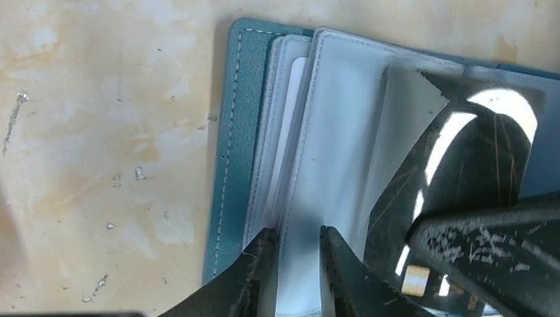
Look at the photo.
### I need the actual distance from the surface at (463, 292) to the surface at (37, 299), not the on-screen one.
152 millimetres.

### I need the actual distance from the surface at (21, 188) to the surface at (424, 55), not the on-screen one.
136 millimetres.

### I need the actual distance from the surface at (71, 172) to the surface at (225, 120), not the on-screen one.
49 millimetres.

### How far back from the lens is the surface at (424, 55)?
156 millimetres.

### The surface at (37, 299): less than 80 millimetres from camera? Write 1 for yes and 0 for no.
0

### Tell me the distance between the camera and the surface at (131, 61).
134 millimetres.

